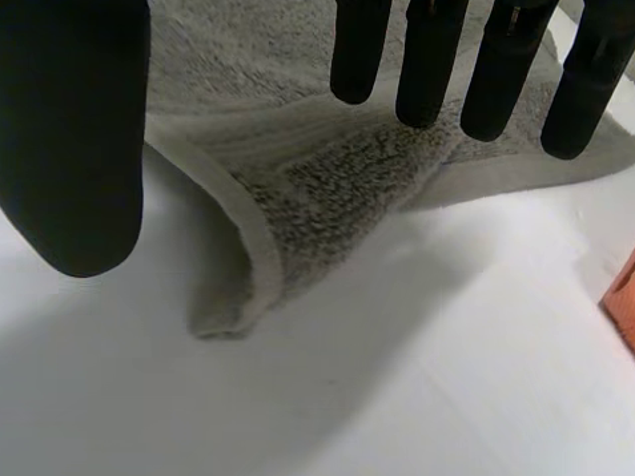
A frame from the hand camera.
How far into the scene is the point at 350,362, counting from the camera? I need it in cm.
15.2 cm

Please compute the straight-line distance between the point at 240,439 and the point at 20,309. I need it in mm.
58 mm

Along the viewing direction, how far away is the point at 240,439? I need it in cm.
12.7 cm

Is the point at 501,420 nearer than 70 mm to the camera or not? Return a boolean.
False

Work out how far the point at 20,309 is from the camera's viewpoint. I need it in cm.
12.2 cm

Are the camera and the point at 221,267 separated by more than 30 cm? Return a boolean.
False

